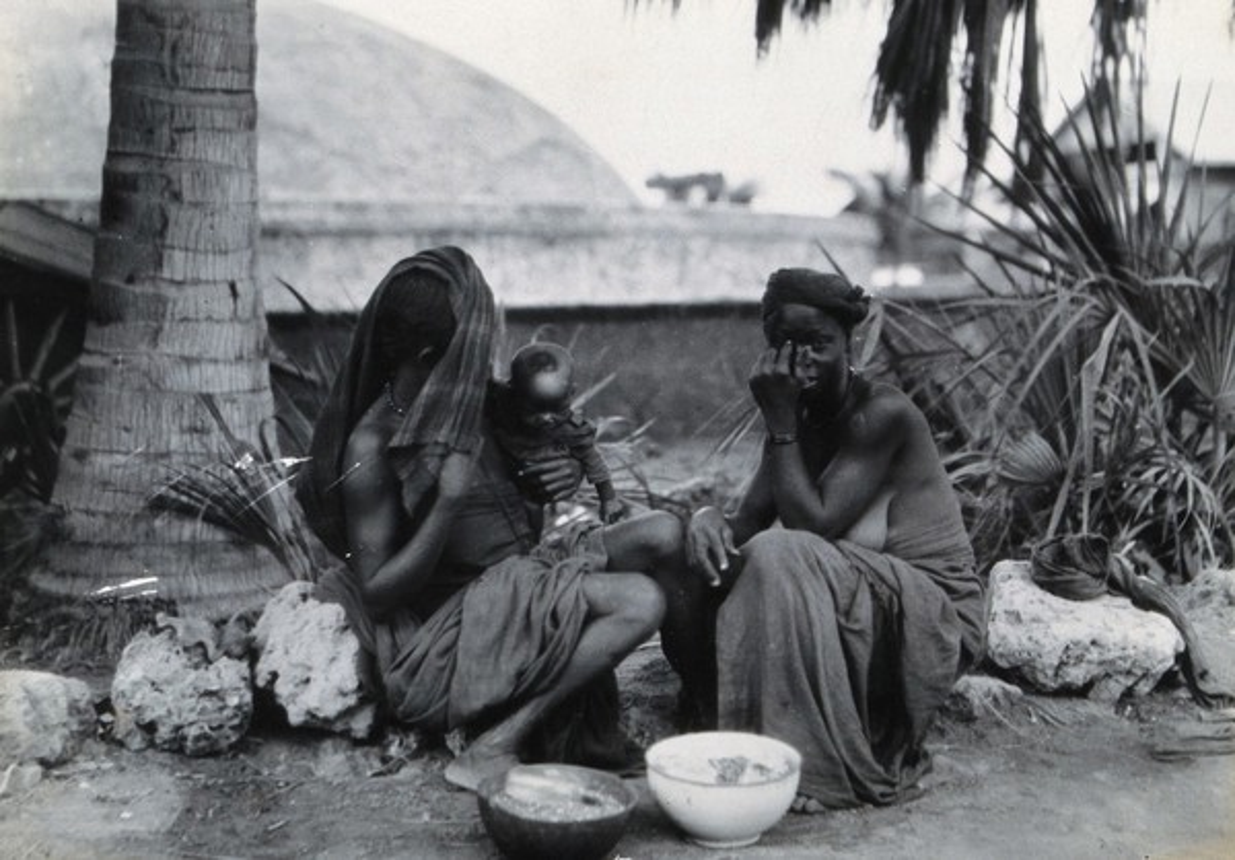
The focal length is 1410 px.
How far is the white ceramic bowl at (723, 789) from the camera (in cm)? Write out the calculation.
Edge pixels: (646, 777), (800, 777)
Real size: about 35.9 cm
Size in the image = 800 - 646 = 154 px
Depth = focal length * real size / size in the image = 1410 * 35.9 / 154 = 328.7 cm
